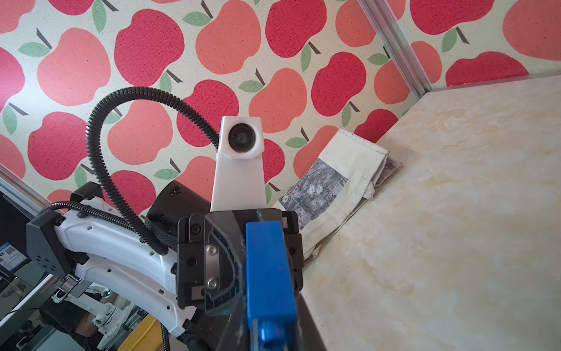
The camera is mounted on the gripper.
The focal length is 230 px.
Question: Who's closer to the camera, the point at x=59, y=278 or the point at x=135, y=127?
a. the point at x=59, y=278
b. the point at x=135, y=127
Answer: a

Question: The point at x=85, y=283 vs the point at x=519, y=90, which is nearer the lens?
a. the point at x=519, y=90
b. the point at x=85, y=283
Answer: b

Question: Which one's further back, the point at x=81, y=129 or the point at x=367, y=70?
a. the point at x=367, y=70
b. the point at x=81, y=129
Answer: a

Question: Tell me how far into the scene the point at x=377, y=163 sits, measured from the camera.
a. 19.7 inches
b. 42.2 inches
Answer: a

